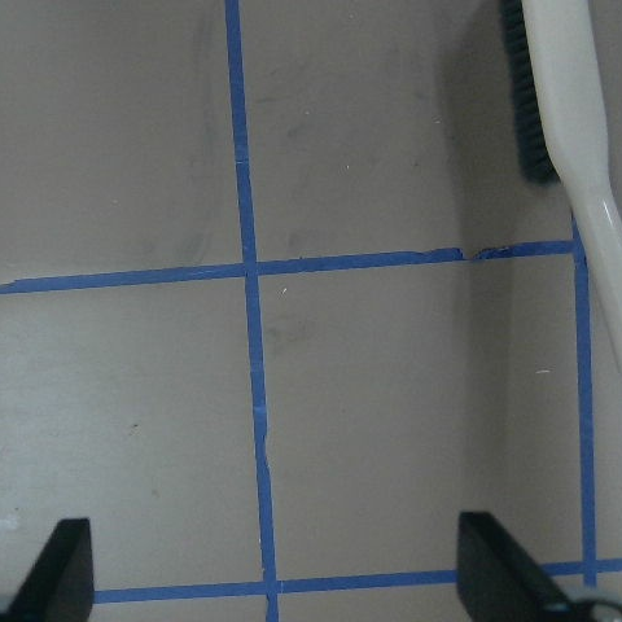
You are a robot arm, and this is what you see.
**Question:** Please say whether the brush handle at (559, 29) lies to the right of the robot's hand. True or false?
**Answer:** true

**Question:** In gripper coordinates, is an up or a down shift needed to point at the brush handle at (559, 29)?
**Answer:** up

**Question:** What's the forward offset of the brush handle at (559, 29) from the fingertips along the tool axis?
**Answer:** 23.4 cm

